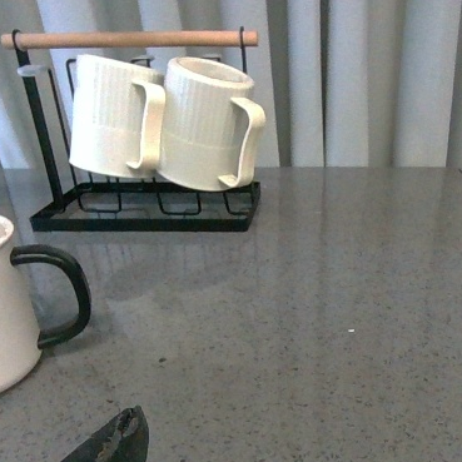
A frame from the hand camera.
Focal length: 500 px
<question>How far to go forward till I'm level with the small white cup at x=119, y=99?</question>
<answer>38.7 centimeters or so.</answer>
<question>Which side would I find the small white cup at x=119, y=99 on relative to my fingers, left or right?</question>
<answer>The small white cup at x=119, y=99? left.</answer>
